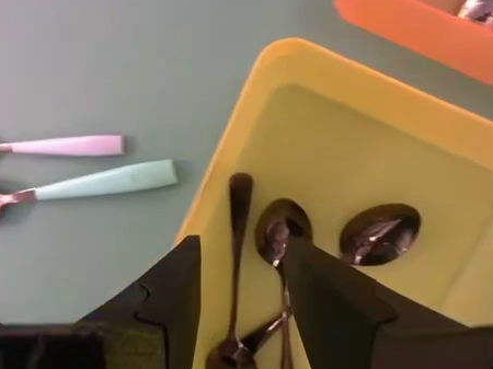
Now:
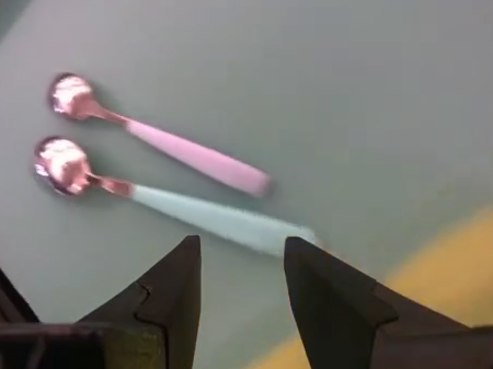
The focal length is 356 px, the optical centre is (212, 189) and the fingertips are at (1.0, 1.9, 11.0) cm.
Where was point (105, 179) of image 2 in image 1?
[13, 194]
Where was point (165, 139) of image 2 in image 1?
[41, 145]
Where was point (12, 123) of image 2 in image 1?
out of view
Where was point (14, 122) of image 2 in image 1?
out of view
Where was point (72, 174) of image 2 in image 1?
out of view
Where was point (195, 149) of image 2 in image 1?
[64, 142]
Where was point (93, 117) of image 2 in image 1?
out of view
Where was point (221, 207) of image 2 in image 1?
[101, 172]
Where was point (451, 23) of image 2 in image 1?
out of view
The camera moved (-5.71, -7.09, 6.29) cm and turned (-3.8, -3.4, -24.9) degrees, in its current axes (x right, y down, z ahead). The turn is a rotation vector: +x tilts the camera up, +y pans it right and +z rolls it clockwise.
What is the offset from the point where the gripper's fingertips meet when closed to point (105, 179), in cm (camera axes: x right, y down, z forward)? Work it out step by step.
In image 1: (13, 194)
Lens distortion: small
Corrected for the turn = (13, 194) rotated by (3.8, 3.4, 24.9) degrees = (59, 93)
Parallax in y = 93 - 179 = -86 px
Pixels from centre = 93 - 189 = -96 px
Depth = (focal length * move down - pixels from centre * move ahead) / parallax = (356 * (-7.09) - (-96) * 6.29) / (-86) = (-2524.04 - (-603.84)) / (-86) = -1920.2 / (-86) = 22.3 cm
Right of the camera = (x - centre x) * depth / focal length = (105 - 212) * 22.3 / 356 = -6.7 cm
Down from the camera = (y - centre y) * depth / focal length = (179 - 189) * 22.3 / 356 = -0.6 cm
Offset = (right, down, depth) - fingertips = (-6.7, -0.6, 22.3) - (1.0, 1.9, 11.0) = (-7.7, -2.5, 11.3) cm
If I closed now, would that point be between the fingertips? no
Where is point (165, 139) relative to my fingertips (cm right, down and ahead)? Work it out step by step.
In image 1: (41, 145)
Lens distortion: small
Corrected for the turn = (41, 145) rotated by (3.8, 3.4, 24.9) degrees = (102, 60)
Parallax in y = 60 - 139 = -79 px
Pixels from centre = 60 - 189 = -129 px
Depth = (focal length * move down - pixels from centre * move ahead) / parallax = (356 * (-7.09) - (-129) * 6.29) / (-79) = (-2524.04 - (-811.41)) / (-79) = -1712.63 / (-79) = 21.7 cm
Right of the camera = (x - centre x) * depth / focal length = (165 - 212) * 21.7 / 356 = -2.9 cm
Down from the camera = (y - centre y) * depth / focal length = (139 - 189) * 21.7 / 356 = -3.0 cm
Offset = (right, down, depth) - fingertips = (-2.9, -3.0, 21.7) - (1.0, 1.9, 11.0) = (-3.9, -4.9, 10.7) cm
If I closed now, would that point be between the fingertips? no
